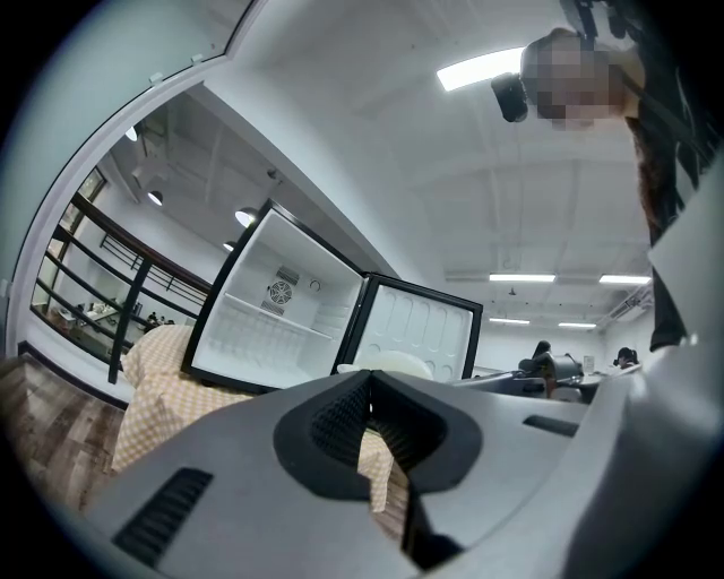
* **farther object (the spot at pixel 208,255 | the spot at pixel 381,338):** the spot at pixel 208,255
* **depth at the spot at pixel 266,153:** 3.7 ft
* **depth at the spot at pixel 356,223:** 6.0 ft
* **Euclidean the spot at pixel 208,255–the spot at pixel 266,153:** 9.8 ft
